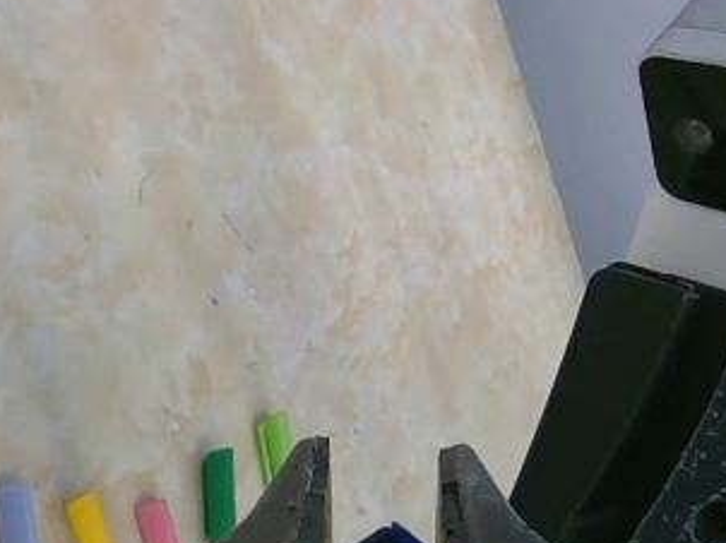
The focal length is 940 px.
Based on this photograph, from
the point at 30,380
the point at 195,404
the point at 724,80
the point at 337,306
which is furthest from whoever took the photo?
the point at 337,306

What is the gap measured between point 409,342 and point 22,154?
0.818 feet

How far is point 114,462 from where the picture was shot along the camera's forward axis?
359 millimetres

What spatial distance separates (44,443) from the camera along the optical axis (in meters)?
0.34

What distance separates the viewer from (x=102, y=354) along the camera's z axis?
0.37m

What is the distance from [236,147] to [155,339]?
11.4cm

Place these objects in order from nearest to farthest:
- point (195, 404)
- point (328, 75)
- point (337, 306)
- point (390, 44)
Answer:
1. point (195, 404)
2. point (337, 306)
3. point (328, 75)
4. point (390, 44)

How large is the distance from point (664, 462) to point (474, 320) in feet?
1.37

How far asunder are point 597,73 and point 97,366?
1.754 ft

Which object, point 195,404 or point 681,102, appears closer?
point 681,102

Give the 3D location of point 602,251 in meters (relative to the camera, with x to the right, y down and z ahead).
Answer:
(0.203, -0.016, 0.797)

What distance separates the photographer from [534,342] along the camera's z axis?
26.16 inches

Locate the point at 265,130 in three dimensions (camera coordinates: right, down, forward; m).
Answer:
(-0.048, -0.069, 0.478)

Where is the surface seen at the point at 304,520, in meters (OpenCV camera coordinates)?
(-0.007, 0.029, 0.108)

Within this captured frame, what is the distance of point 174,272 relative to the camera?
407mm

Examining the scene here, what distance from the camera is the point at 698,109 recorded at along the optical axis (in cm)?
19.1

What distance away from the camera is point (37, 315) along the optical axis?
34.8 cm

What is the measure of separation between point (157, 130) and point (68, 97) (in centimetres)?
4.5

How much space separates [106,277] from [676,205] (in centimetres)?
24.1

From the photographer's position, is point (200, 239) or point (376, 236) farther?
point (376, 236)

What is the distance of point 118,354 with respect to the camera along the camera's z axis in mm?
373

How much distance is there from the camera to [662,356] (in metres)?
0.19

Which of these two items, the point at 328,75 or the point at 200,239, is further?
the point at 328,75
